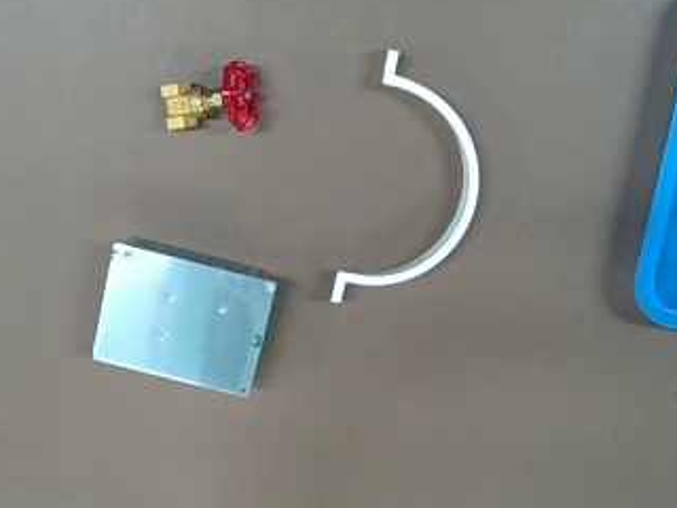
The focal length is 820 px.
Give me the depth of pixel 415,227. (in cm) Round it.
66 centimetres

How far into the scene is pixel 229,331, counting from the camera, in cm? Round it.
64 centimetres

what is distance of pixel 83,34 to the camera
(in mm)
625 millimetres

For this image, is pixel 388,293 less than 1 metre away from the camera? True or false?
True

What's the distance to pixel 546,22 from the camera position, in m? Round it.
0.63 metres

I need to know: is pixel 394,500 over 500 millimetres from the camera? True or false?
True

